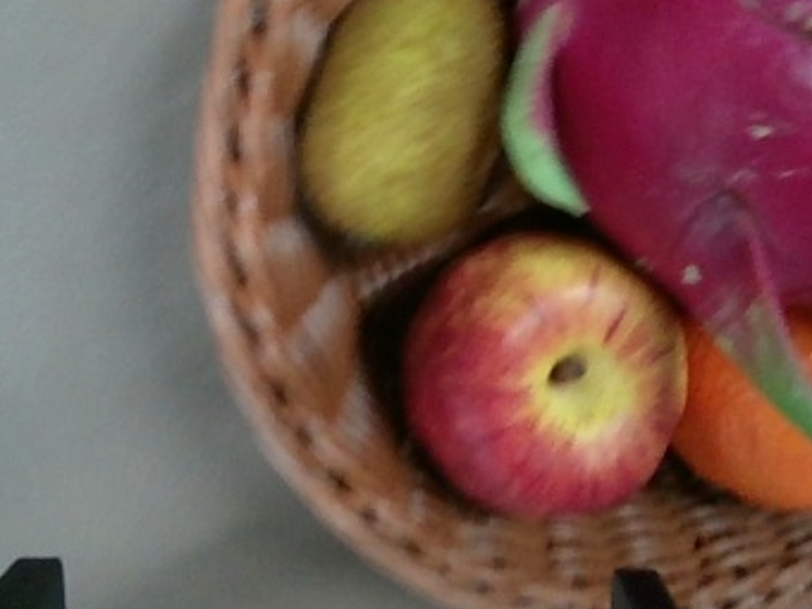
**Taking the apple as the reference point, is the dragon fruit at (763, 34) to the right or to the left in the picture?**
right

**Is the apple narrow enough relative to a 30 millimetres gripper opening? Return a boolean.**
False

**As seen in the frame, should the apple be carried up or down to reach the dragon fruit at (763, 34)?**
up

